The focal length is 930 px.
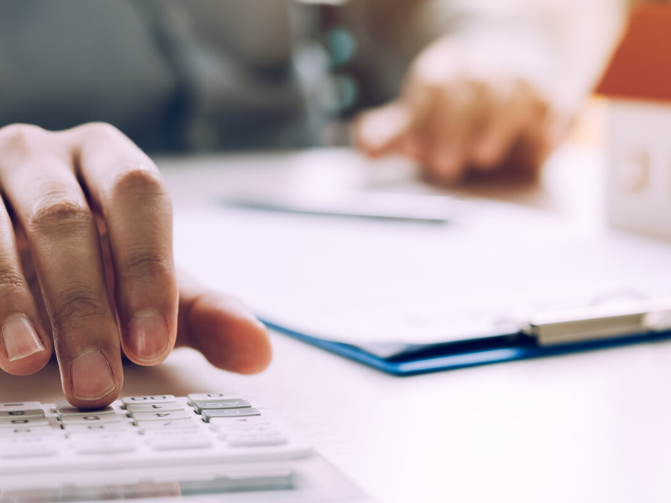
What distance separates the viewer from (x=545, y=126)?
1.02 meters

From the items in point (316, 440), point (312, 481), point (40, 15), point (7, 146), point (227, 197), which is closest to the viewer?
point (312, 481)

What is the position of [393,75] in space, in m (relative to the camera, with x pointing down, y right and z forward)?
(-0.29, 0.10, 1.55)

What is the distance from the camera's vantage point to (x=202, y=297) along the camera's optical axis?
366 millimetres

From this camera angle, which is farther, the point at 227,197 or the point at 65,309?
the point at 227,197

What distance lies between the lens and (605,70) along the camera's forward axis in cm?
69

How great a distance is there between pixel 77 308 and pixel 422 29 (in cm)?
132

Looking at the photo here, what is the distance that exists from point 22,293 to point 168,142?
111 centimetres

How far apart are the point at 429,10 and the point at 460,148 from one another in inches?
23.9

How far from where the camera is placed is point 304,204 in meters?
0.80

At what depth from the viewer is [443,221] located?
2.39ft

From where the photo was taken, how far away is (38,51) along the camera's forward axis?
123 cm

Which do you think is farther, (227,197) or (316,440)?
(227,197)

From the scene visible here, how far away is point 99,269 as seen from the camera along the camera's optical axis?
32 centimetres

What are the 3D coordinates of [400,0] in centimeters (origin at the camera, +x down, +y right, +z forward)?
(-42, 11, 155)

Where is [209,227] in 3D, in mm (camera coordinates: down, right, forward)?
(-19, -97, 713)

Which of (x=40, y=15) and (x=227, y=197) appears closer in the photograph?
(x=227, y=197)

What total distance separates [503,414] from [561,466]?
5 cm

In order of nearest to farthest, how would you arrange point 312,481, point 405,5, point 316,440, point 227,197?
point 312,481 → point 316,440 → point 227,197 → point 405,5

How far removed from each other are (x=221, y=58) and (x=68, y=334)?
1139 mm

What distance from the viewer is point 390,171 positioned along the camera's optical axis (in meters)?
1.10

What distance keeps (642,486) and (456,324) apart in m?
0.17

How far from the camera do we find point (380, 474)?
0.88ft
